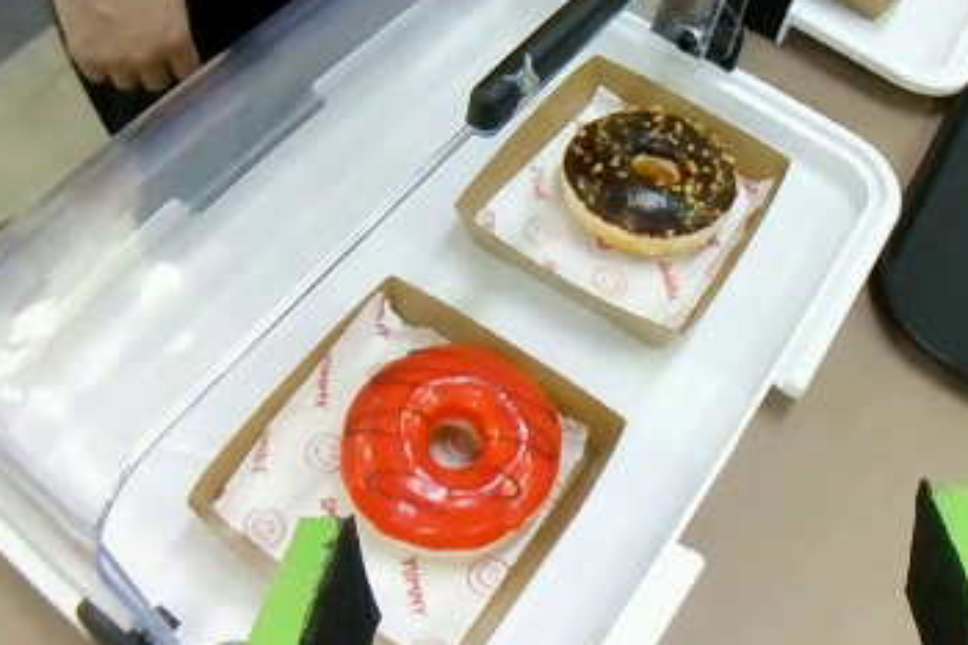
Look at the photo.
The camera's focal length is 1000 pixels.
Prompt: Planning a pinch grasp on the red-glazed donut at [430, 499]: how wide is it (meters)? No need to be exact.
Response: Around 0.09 meters, I'd say.

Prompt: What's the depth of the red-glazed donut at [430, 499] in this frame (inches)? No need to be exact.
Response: The depth is 15 inches.

